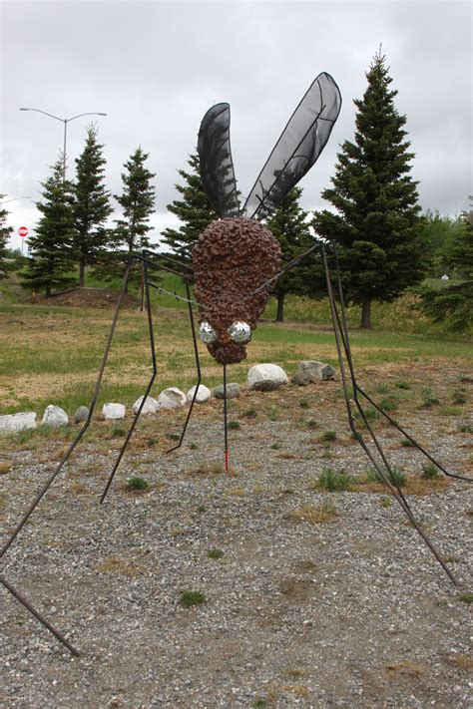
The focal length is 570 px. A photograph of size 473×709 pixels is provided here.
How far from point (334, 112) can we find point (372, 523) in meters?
3.05

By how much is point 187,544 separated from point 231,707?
168cm

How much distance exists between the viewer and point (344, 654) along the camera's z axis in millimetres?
2732

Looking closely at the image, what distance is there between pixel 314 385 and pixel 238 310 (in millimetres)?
6973

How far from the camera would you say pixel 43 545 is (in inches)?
159

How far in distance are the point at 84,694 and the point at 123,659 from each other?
11.0 inches

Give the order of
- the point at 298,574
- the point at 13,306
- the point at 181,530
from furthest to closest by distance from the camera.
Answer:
the point at 13,306 > the point at 181,530 > the point at 298,574

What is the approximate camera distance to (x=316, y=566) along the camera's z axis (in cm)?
366

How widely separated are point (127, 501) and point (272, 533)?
1.41 meters

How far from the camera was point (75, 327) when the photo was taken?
2084 cm

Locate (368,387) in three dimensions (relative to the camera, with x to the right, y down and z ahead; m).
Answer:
(2.37, 0.59, 10.20)

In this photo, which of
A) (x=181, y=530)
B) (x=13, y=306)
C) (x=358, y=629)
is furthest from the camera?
(x=13, y=306)

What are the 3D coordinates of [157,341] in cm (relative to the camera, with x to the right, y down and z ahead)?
(-249, -41, 1788)

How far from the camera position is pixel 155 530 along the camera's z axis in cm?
429

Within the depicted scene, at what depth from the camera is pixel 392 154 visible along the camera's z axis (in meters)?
21.6

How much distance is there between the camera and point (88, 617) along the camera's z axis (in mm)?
3131

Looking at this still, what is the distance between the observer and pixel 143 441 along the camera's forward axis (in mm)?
6855

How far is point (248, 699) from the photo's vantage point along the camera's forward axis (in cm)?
243

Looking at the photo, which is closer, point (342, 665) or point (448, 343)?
point (342, 665)

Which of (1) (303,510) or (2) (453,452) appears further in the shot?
(2) (453,452)

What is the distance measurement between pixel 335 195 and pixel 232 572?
2030 centimetres

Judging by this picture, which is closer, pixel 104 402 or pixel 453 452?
pixel 453 452

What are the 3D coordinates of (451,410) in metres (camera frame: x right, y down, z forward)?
(3.16, 0.82, 8.35)
